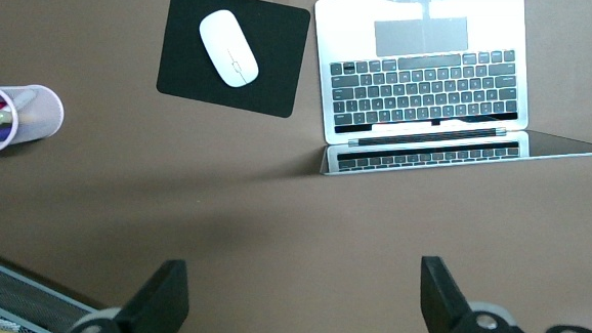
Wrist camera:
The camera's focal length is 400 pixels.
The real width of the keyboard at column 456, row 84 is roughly 9 centimeters.
